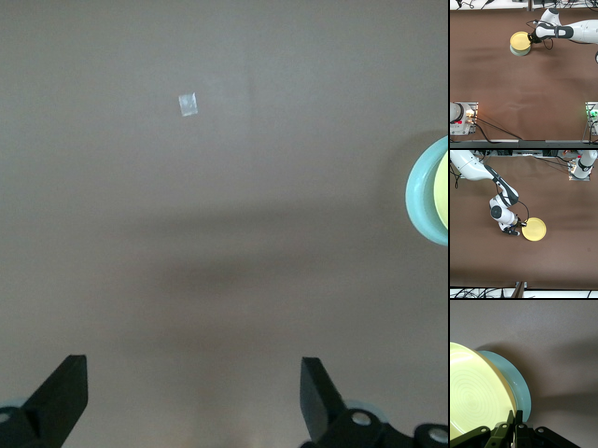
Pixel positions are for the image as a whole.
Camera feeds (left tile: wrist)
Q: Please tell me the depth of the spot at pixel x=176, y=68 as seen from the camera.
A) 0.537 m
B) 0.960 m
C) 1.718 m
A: A
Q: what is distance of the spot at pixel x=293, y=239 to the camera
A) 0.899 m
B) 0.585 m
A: B
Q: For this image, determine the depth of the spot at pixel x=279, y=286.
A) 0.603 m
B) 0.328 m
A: A
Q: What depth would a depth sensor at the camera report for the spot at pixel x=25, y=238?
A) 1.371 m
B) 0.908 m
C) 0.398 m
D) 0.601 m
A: D
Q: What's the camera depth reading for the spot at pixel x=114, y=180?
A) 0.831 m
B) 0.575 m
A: B
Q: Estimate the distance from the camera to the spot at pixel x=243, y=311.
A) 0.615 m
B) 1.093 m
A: A
